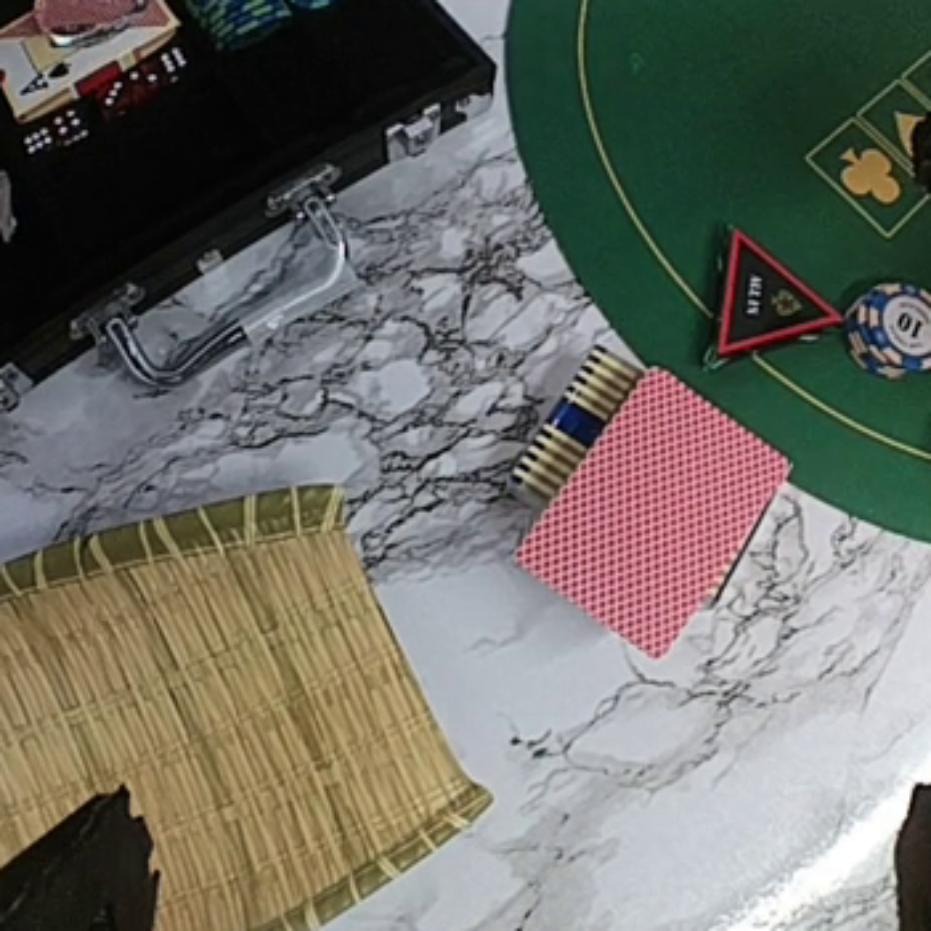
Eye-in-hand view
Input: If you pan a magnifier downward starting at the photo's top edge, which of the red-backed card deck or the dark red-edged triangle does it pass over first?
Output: the dark red-edged triangle
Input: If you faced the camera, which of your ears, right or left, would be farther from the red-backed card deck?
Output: right
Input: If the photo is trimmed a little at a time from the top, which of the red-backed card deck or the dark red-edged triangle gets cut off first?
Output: the dark red-edged triangle
